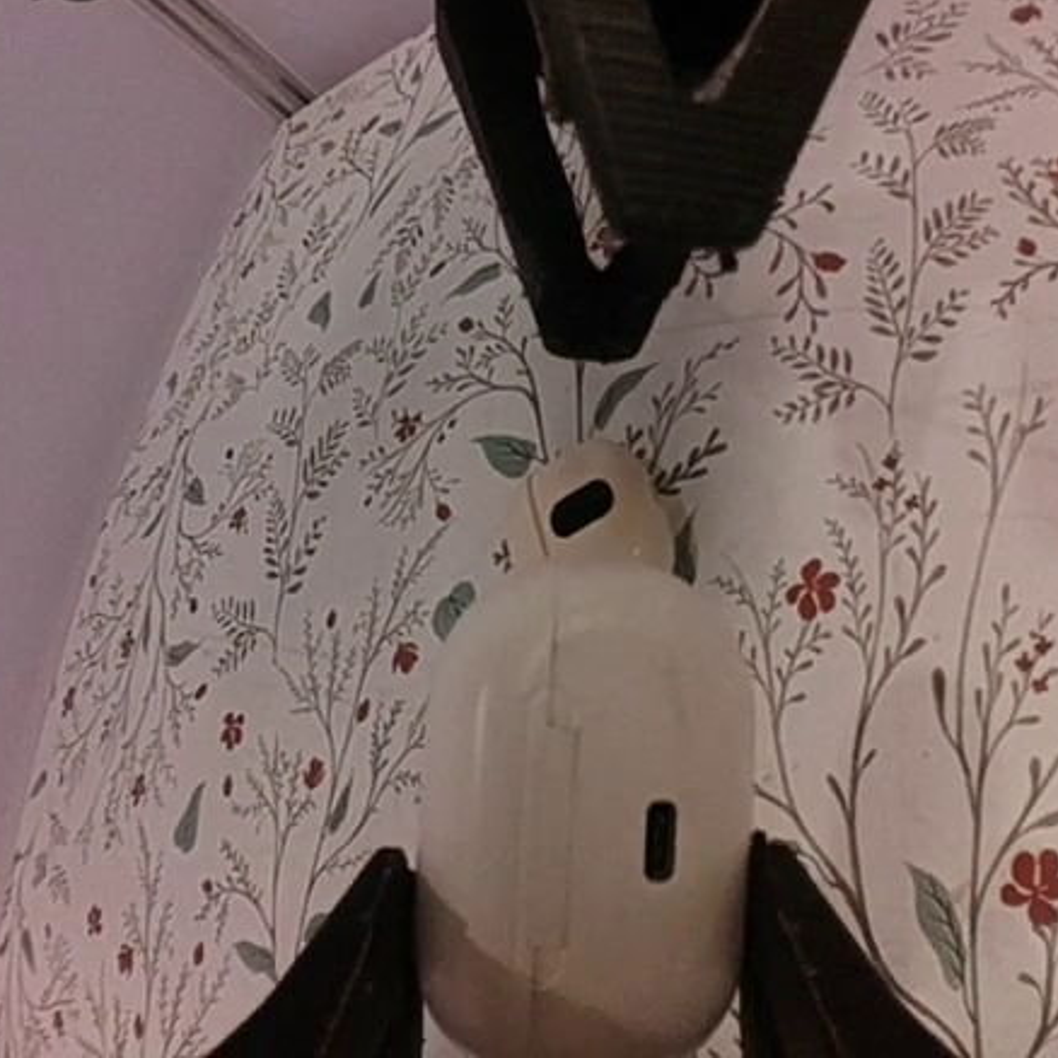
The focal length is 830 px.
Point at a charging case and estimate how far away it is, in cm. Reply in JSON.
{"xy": [593, 708], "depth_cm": 8.6}
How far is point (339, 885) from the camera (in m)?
0.23
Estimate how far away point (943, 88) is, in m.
0.24
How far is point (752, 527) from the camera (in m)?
0.21
